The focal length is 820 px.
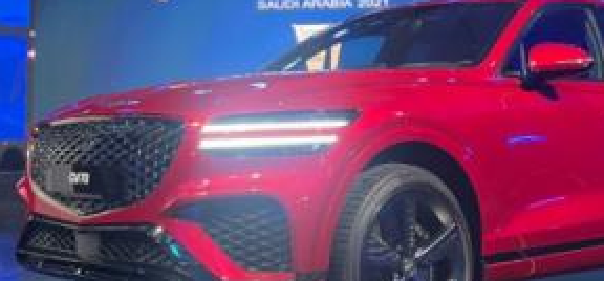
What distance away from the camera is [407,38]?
13.2 feet

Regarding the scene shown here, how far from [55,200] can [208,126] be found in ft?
2.60

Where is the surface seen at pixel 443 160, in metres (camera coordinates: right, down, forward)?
(0.53, 0.07, 3.23)

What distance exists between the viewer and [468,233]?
3180mm

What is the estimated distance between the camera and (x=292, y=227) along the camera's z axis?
271 centimetres

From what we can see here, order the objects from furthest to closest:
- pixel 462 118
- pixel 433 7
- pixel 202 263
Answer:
pixel 433 7
pixel 462 118
pixel 202 263

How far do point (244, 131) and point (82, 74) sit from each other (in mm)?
7252

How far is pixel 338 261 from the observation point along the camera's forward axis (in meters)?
2.76

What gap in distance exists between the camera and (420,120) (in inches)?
121

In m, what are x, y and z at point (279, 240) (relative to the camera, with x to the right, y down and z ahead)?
(-0.08, 0.33, 2.72)

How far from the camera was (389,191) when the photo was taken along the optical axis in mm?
2909

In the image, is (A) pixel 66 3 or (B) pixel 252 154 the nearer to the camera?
(B) pixel 252 154

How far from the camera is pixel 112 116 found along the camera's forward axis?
120 inches

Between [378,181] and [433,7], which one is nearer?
[378,181]

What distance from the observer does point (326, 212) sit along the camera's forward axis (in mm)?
2759

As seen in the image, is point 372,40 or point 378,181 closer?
point 378,181

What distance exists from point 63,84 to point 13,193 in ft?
4.66

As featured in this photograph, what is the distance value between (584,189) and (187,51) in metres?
6.71

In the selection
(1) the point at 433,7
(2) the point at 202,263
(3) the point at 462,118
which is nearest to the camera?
(2) the point at 202,263

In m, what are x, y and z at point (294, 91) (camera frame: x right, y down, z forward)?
(-0.03, -0.18, 2.99)

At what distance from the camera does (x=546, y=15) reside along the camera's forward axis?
392cm

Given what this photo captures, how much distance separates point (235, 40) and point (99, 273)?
7.03m

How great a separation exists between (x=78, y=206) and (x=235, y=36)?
686 centimetres
